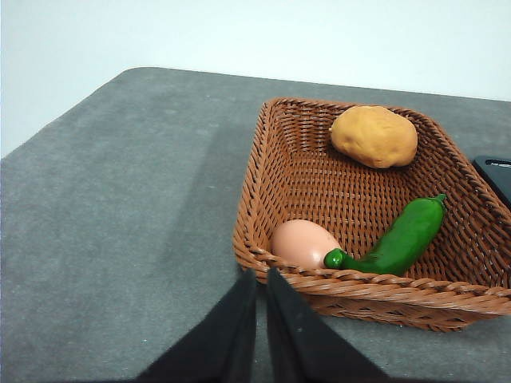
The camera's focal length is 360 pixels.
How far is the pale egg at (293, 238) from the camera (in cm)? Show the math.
Real size ≈ 4.1 cm
Edges: (276, 229), (325, 256)
Size in pixels = √((325 - 276)² + (256 - 229)²) = 56 px
Depth = focal length · real size / size in pixels = 360 · 4.1 / 56 = 26.4 cm
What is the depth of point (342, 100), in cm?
64.0
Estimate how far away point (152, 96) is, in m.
0.581
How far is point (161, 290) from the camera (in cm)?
25.8
